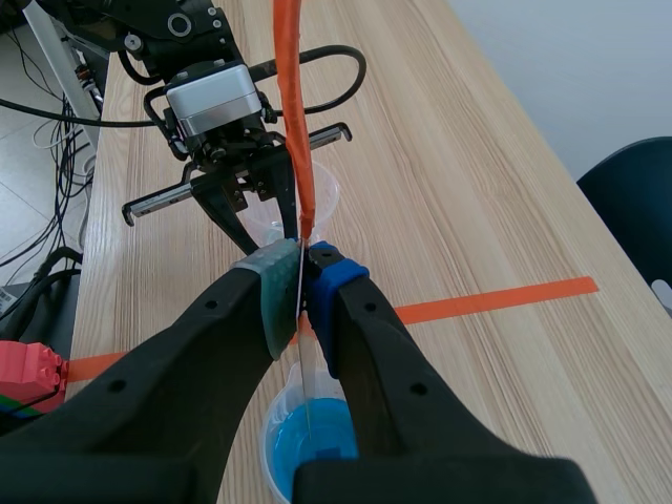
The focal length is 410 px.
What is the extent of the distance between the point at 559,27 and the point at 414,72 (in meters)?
0.49

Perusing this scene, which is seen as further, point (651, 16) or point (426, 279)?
point (651, 16)

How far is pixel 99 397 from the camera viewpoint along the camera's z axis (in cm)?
6.2

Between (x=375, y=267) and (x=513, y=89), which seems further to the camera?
(x=513, y=89)

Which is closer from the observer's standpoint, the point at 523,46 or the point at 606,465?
the point at 606,465

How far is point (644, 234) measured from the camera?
20.39 inches

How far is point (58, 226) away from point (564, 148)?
1.46m

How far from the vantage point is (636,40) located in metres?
0.84

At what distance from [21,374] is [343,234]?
0.32 metres

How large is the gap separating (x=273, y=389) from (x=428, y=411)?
0.33 metres

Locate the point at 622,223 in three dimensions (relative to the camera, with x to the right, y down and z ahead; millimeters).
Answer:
(371, -36, 540)

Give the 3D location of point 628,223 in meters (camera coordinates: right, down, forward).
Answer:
(0.376, -0.035, 0.534)

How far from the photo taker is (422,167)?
1.772 feet

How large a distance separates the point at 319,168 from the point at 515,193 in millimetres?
253

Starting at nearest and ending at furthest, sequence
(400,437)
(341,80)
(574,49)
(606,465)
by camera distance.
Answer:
(400,437) → (606,465) → (341,80) → (574,49)

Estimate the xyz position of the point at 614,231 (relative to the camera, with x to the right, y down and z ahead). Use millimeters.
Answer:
(366, -25, 547)

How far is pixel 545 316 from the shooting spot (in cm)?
43.0

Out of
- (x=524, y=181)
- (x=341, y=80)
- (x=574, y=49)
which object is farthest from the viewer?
(x=574, y=49)

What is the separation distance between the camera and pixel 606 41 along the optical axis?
87.1 centimetres

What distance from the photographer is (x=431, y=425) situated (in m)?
0.06

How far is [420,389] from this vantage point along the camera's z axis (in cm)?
6.8

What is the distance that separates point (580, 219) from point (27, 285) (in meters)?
0.82

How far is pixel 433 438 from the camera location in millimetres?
58
